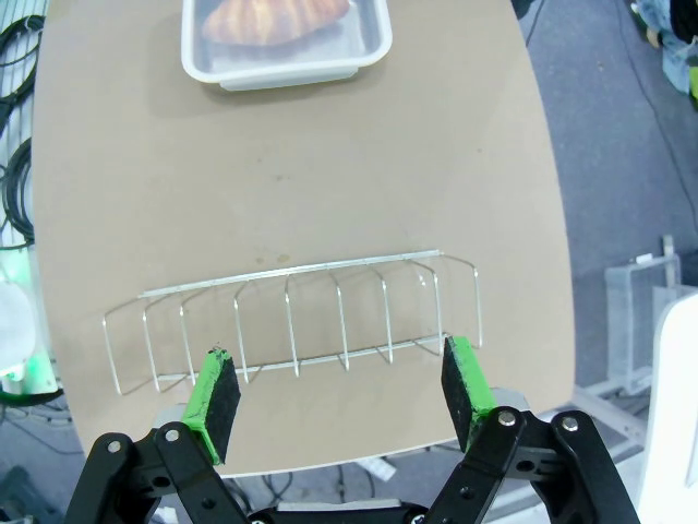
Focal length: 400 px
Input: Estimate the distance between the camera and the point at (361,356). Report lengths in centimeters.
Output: 39.2
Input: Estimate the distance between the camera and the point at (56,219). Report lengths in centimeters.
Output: 36.3
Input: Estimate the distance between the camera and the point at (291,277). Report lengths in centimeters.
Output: 38.6
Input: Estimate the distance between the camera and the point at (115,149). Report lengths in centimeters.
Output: 36.9
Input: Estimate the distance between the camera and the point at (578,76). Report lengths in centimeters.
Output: 142.0
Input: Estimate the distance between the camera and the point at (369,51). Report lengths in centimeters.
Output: 37.2
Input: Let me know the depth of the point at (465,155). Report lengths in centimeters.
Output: 39.8
